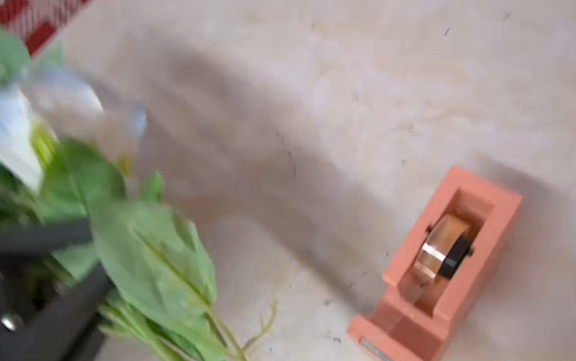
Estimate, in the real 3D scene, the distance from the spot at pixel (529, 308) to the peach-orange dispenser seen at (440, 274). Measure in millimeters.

~78 mm.

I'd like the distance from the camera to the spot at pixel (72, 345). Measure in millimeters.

~190 mm.

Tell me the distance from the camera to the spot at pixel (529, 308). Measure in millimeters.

~244 mm.

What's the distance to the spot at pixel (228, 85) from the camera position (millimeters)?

~430 mm.

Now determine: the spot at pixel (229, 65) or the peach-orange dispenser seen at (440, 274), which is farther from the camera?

The spot at pixel (229, 65).

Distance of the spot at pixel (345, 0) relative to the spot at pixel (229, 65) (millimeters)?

~132 mm.

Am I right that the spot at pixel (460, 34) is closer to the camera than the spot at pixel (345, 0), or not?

Yes.

